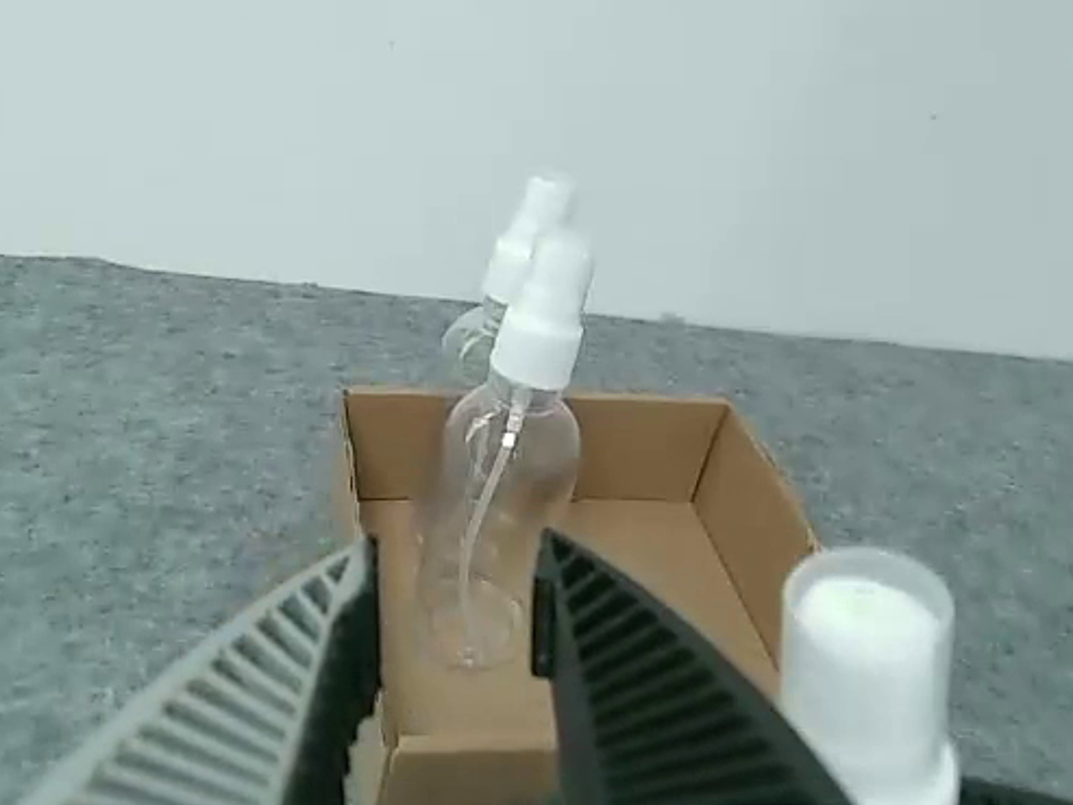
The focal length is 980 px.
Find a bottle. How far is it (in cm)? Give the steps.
Position in the image: (508, 457)
Endpoints: (468, 667), (553, 231)
Apparent size = sqrt((553 - 468)^2 + (667 - 231)^2) = 444 px
Physical size ≈ 14.0 cm
Depth = focal length * physical size / apparent size = 980 * 14.0 / 444 = 30.9 cm
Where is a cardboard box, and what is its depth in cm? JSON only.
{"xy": [682, 501], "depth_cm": 38.5}
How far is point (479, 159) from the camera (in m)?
0.48
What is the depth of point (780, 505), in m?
0.35
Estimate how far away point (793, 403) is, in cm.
47.5
